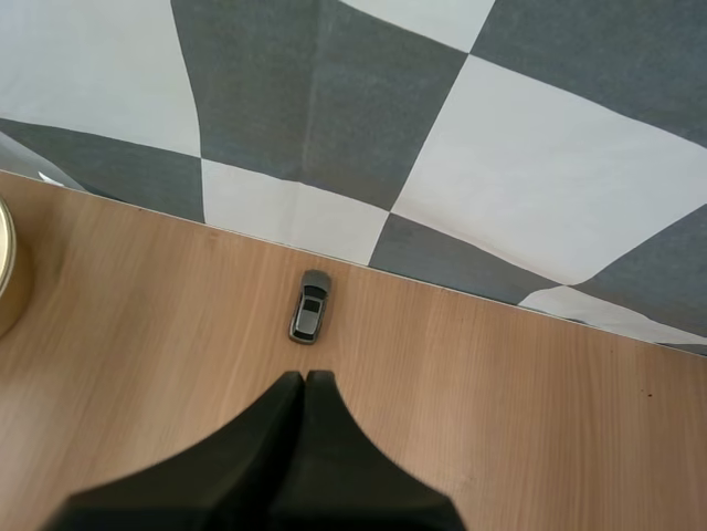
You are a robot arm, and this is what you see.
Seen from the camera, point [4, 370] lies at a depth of 338 millimetres.
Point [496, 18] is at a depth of 190 millimetres.
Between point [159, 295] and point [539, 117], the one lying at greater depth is point [159, 295].
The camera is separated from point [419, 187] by 305 millimetres.
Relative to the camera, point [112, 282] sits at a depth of 371 millimetres.
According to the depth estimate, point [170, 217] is 396 millimetres from the camera.
